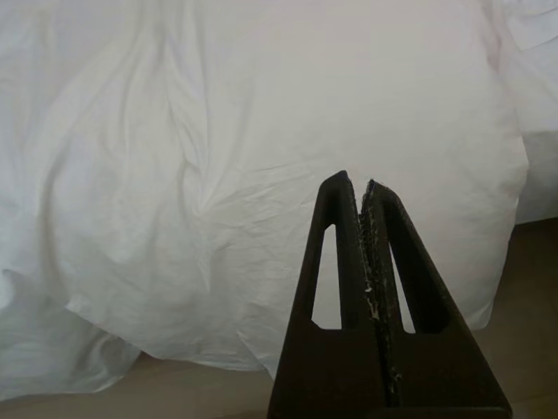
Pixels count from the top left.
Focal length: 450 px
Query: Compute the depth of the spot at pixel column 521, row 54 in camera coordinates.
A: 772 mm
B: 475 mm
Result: B: 475 mm
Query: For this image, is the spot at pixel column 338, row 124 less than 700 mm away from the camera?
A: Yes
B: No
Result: A: Yes
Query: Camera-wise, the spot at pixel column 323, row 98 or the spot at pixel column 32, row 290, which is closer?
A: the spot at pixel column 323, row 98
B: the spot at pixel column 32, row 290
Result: A: the spot at pixel column 323, row 98
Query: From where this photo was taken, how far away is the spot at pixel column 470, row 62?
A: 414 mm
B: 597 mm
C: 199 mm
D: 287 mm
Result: A: 414 mm
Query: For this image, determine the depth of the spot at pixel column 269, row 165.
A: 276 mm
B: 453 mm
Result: B: 453 mm
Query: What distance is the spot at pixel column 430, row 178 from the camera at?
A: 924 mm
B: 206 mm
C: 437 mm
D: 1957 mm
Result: C: 437 mm
